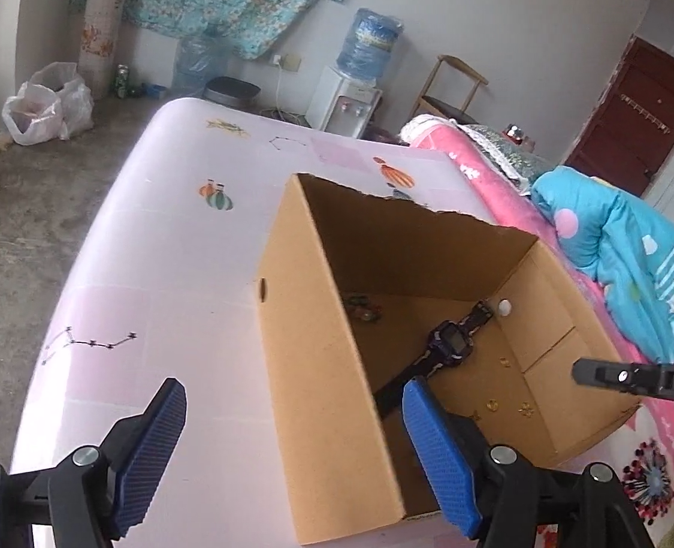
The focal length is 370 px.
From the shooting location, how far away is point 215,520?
6.60 inches

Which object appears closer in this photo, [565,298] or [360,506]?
[360,506]

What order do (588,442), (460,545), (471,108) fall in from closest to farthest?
(460,545)
(588,442)
(471,108)

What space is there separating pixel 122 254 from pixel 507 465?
11.90 inches

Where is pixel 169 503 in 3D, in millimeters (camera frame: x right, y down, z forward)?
(-91, 130, 162)

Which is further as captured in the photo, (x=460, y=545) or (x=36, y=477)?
(x=460, y=545)

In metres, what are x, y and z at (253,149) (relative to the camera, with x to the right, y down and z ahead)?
(-0.114, -0.177, 0.489)

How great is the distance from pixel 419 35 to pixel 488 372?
6.742 ft

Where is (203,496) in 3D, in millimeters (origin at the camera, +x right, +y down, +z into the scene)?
(-75, 129, 175)

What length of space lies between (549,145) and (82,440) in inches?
128.25

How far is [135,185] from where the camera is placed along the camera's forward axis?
338mm

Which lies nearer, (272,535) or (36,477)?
(36,477)

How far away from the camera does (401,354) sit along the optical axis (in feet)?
1.05

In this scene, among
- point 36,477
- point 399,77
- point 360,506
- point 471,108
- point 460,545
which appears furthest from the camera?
point 471,108

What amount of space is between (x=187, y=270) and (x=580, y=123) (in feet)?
10.91

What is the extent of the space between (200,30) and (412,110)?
1.32 metres

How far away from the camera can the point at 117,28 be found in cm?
120.8

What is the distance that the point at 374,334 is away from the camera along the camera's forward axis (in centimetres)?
32.4

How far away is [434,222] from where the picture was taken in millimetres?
312

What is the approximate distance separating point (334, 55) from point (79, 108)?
1.32 metres

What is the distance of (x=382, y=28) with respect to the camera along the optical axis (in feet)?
4.95

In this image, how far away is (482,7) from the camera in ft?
5.44

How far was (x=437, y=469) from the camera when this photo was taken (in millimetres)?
83
